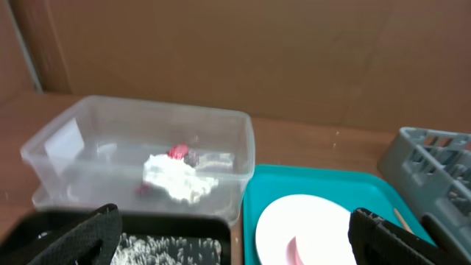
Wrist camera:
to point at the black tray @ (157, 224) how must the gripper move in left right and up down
110 millimeters to the left, 192 millimeters down

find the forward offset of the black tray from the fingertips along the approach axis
173 millimeters

